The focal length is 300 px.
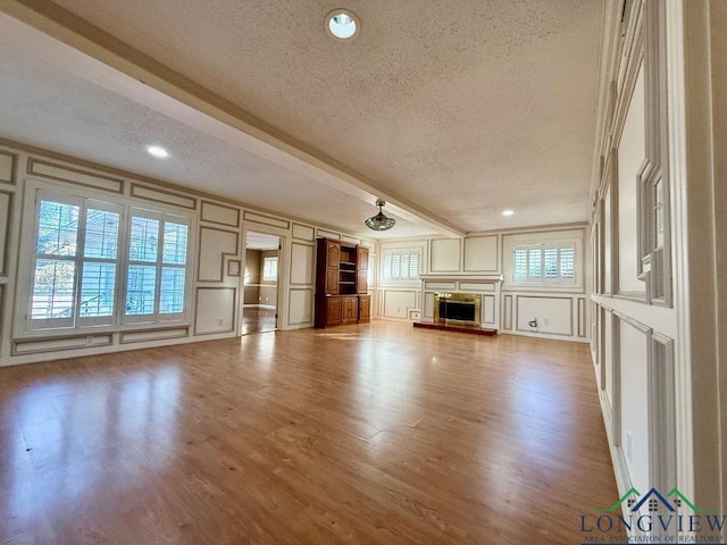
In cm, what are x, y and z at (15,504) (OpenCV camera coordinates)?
(-166, 111, 142)

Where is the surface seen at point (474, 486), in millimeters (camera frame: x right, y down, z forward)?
(603, 1165, 1624)

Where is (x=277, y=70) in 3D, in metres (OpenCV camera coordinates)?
(-0.59, -1.38, 2.04)

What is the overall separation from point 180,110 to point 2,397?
293 cm

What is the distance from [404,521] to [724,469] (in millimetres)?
1227

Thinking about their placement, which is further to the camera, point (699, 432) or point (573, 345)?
point (573, 345)

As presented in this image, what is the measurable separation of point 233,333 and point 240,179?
9.63 feet

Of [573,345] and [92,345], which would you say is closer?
[92,345]

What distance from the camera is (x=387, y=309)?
9242 mm

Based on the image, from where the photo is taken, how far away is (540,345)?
561 cm

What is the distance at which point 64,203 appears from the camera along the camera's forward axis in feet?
12.4

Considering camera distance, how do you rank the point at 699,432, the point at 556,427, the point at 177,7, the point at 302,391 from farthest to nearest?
the point at 302,391 > the point at 556,427 > the point at 177,7 > the point at 699,432

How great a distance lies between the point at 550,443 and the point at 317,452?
1.61m

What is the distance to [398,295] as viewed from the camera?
29.7 ft

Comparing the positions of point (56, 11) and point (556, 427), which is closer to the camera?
point (56, 11)

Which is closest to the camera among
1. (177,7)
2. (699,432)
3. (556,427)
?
(699,432)

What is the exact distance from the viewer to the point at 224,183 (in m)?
4.54

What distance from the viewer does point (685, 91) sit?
0.61 m

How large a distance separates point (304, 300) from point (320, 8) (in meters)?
6.08

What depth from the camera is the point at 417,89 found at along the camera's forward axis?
2.18m

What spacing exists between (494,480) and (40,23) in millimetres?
3509

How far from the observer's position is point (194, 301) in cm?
511

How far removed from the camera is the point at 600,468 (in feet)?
5.92
